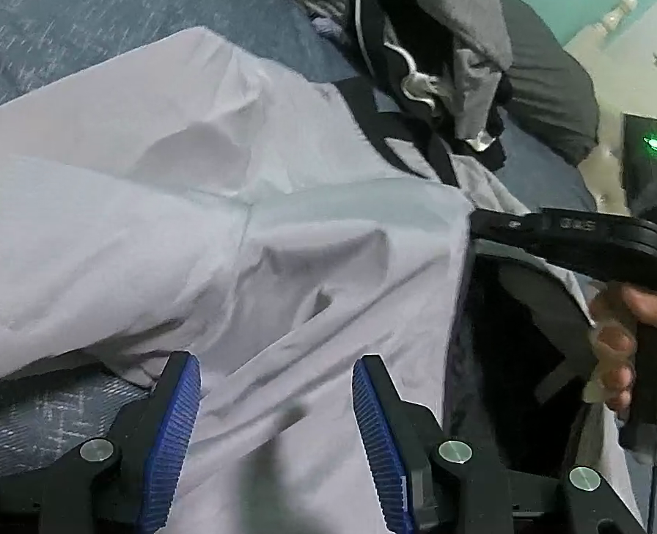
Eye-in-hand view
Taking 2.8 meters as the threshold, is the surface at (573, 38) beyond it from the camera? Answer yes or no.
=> no
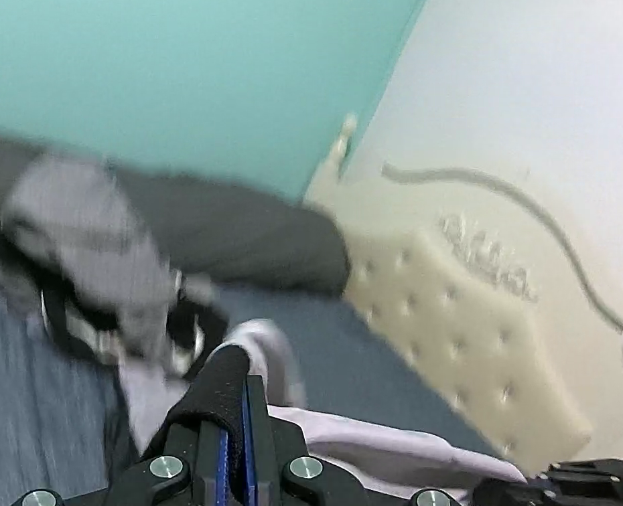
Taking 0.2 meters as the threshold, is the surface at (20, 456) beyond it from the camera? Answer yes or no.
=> yes
